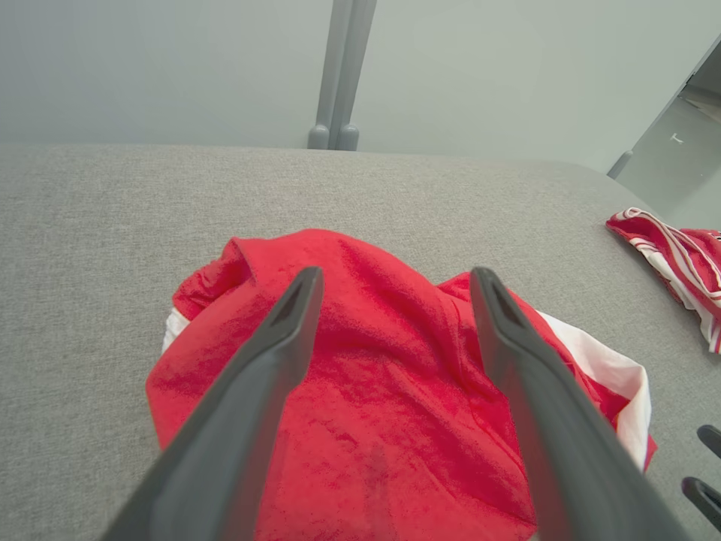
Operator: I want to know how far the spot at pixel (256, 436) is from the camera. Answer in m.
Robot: Close to 0.067 m.
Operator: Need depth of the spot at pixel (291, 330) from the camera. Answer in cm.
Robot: The depth is 8.2 cm.
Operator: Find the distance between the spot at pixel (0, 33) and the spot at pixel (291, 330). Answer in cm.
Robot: It's about 67.8 cm.
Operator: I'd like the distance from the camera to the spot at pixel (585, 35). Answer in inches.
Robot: That's 29.4 in.
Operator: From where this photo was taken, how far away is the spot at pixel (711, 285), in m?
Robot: Maybe 0.347 m.
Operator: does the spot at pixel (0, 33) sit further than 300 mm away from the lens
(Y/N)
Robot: Y
